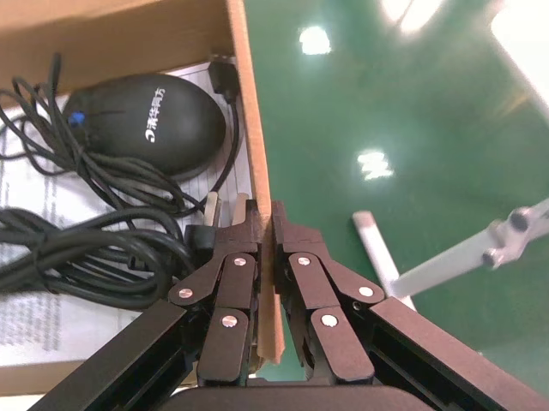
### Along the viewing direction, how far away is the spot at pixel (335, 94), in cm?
45.2 cm.

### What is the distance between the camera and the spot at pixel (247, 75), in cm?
15.7 cm.

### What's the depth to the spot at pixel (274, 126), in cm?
41.6 cm.

